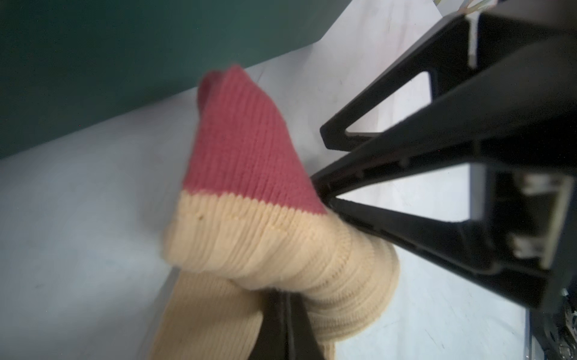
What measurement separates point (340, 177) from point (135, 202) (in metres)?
0.083

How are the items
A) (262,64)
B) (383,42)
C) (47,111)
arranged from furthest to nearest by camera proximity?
(383,42) > (262,64) > (47,111)

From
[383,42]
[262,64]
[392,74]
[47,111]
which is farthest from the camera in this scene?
[383,42]

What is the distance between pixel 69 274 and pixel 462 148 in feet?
0.405

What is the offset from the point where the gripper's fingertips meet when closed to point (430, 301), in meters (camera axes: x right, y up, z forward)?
(0.109, -0.038, 0.057)

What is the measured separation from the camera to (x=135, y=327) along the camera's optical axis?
7.3 cm

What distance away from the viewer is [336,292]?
0.073 metres

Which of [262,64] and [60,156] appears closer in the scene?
[60,156]

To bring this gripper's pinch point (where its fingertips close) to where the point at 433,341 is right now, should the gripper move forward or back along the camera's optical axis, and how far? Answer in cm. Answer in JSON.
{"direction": "forward", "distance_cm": 4.8}

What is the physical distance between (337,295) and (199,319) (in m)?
0.054

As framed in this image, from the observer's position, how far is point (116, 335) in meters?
0.071

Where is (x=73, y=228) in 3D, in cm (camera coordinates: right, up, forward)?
(-7.6, -1.8, 7.3)

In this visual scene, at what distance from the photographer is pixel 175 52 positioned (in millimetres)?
75

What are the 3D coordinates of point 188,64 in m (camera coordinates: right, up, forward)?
(-0.042, 0.044, 0.087)

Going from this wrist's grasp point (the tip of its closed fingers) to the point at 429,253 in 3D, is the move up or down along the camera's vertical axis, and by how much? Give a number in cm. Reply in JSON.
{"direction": "up", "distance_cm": 2.4}

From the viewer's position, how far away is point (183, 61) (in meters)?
0.082

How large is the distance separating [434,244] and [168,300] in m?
0.101

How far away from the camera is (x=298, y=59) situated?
0.511 feet

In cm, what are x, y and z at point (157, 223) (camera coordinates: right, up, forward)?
(-5.4, -1.9, 8.5)

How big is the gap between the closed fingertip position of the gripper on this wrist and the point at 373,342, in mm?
72

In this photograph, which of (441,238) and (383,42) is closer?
(441,238)

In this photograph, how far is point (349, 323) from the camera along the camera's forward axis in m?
0.080

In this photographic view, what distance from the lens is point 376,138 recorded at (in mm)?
65

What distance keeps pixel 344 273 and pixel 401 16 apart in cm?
35.3

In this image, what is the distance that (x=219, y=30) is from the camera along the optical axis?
8.0cm

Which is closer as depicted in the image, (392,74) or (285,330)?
(285,330)

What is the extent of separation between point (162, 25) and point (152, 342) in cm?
10.2
